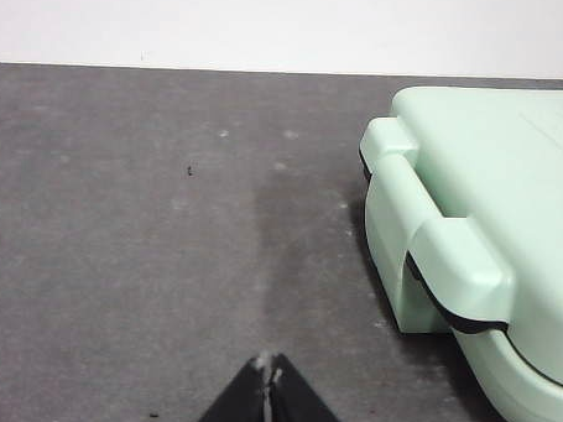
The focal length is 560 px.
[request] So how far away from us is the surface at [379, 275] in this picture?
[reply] Its depth is about 13.8 inches.
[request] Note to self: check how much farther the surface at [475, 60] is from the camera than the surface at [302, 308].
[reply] By about 16.1 inches.
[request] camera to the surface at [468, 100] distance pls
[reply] The surface at [468, 100] sits about 14.8 inches away.
